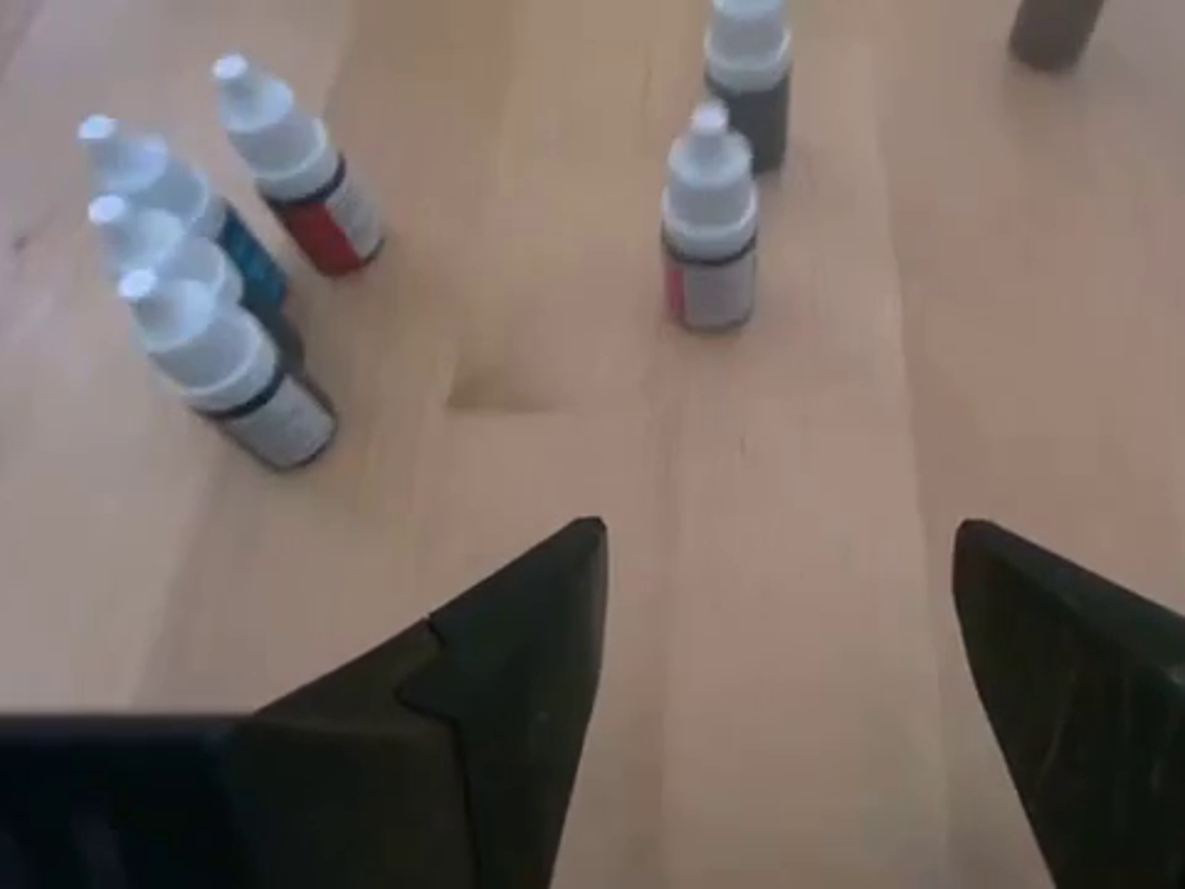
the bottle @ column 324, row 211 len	0.05 meters.
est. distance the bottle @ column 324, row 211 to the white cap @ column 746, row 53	0.09 meters.
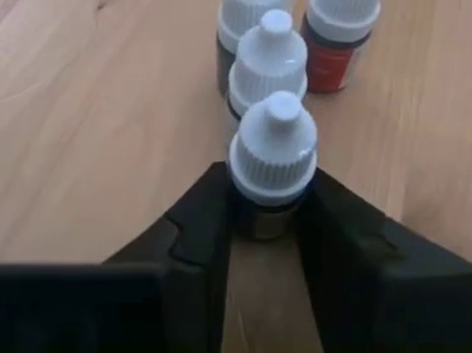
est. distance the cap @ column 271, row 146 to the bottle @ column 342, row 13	0.05 meters.
